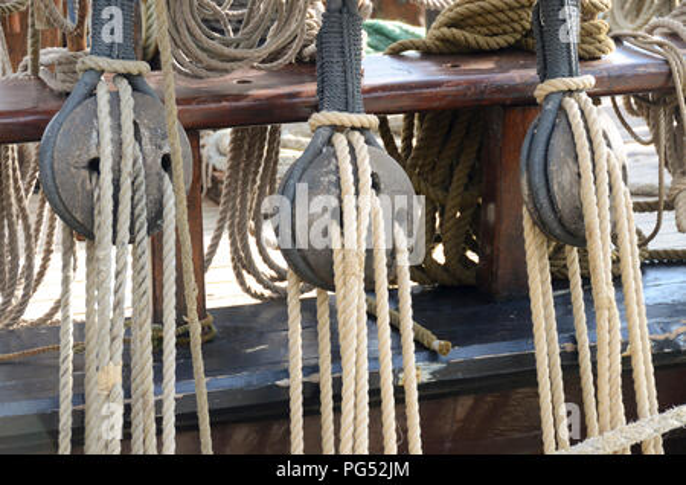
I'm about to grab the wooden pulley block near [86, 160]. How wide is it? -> 0.6 feet
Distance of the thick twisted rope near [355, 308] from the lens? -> 6.3 feet
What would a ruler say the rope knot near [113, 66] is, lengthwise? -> 0.3 feet
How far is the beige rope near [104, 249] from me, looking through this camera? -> 6.1 feet
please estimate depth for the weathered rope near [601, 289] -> 6.8 feet
